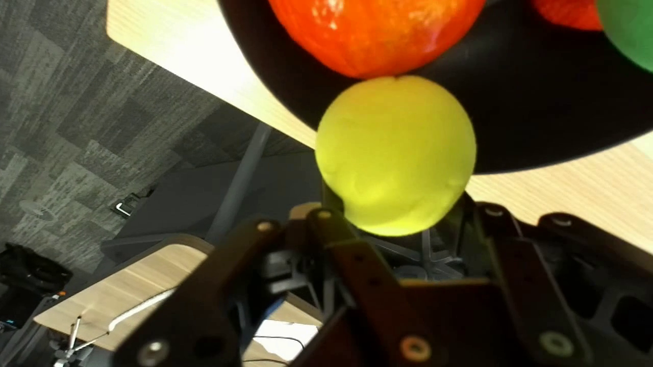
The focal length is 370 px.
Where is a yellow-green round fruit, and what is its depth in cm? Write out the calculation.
Location: (395, 144)
Edge pixels: (332, 190), (465, 113)
Size in the image = √((465 - 332)² + (190 - 113)²) = 154 px
True size ≈ 5.7 cm
Distance from the camera = focal length · true size / size in the image = 370 · 5.7 / 154 = 13.7 cm
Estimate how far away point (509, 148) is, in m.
0.177
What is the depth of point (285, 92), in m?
0.158
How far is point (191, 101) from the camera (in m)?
1.422
